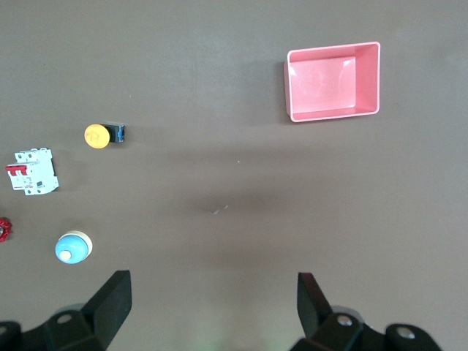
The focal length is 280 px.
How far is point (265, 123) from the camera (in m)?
0.527
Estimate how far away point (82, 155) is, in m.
0.530
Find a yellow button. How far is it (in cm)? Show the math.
Position in the image: (96, 134)
Endpoints: (84, 136), (110, 136)
Size in the image = 110 - 84 = 26 px
Real size ≈ 4.0 cm
Distance from the camera = focal length * real size / size in the image = 280 * 4.0 / 26 = 43.1 cm
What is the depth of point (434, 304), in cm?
63.9
